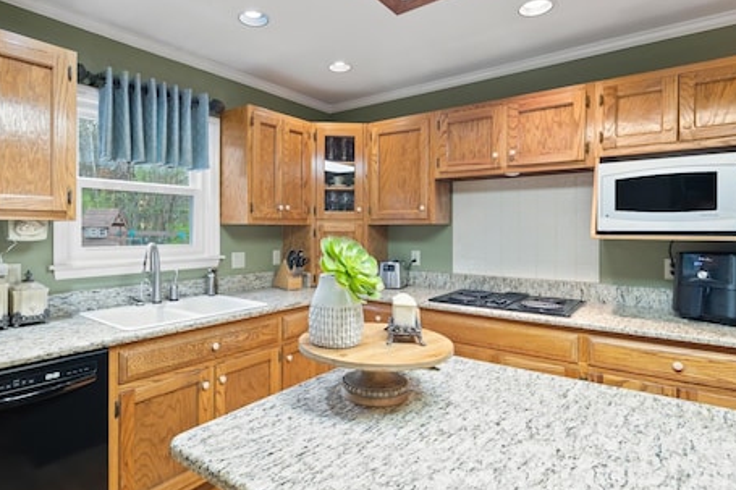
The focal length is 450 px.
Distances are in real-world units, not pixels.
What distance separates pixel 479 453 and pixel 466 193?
104 inches

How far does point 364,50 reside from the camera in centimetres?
278

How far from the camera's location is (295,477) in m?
0.77

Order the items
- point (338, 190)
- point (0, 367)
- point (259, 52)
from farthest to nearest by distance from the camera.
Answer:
point (338, 190) > point (259, 52) > point (0, 367)

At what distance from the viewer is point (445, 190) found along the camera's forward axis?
3.32 metres

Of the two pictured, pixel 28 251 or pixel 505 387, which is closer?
pixel 505 387

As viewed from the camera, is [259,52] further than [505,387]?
Yes

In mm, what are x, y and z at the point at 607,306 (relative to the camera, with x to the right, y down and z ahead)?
(1366, 358, 2774)

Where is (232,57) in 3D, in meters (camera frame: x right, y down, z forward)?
(-0.88, -1.20, 2.80)

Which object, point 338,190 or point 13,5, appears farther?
point 338,190

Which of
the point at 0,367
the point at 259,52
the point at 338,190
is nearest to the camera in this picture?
the point at 0,367

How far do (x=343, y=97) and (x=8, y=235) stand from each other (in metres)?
2.63

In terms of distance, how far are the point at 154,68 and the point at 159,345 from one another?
5.47ft

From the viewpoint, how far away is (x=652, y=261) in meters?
2.76

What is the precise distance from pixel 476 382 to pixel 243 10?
2047 millimetres

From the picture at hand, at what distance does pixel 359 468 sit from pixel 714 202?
228 centimetres

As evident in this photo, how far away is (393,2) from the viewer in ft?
7.24

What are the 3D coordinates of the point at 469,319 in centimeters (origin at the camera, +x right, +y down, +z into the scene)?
(57, 43, 268)

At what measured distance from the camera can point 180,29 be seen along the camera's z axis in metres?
2.38

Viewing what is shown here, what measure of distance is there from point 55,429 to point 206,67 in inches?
89.2

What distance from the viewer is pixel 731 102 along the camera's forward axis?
2302 millimetres

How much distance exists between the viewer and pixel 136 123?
91.6 inches

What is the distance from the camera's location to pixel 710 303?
2.31m
